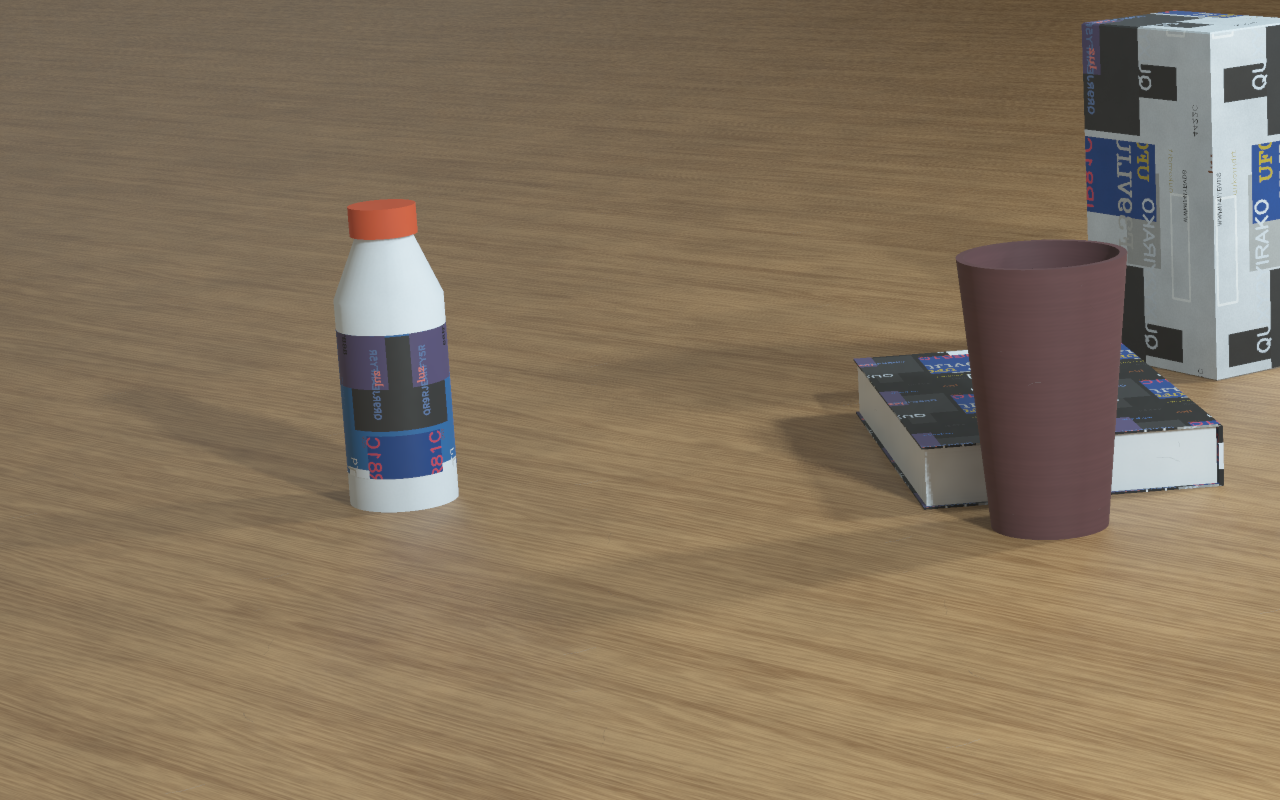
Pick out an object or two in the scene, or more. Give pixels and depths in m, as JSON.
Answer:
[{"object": "box", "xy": [1189, 183], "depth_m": 1.506}, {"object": "bottle", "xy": [393, 365], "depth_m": 1.344}]

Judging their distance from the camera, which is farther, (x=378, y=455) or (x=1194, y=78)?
(x=1194, y=78)

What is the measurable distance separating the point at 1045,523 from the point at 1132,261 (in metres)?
0.34

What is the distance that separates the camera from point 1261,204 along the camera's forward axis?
59.47 inches

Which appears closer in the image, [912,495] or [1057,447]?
[1057,447]

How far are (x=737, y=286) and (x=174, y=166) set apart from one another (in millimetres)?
814

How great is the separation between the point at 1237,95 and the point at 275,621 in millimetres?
569

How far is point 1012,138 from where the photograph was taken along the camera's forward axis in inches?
93.71

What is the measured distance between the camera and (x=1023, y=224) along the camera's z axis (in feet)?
6.54

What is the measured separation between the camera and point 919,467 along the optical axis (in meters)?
1.32

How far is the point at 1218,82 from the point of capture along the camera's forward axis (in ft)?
4.87

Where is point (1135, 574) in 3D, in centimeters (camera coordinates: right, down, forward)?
(19.2, 6.8, 119.4)

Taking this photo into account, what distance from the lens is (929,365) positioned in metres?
1.46

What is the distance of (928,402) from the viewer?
4.541ft

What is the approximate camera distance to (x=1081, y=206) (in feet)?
6.72

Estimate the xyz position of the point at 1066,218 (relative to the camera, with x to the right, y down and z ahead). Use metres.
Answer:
(0.278, -0.118, 2.006)

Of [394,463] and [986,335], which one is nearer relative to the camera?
[986,335]

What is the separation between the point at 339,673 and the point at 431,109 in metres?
1.70
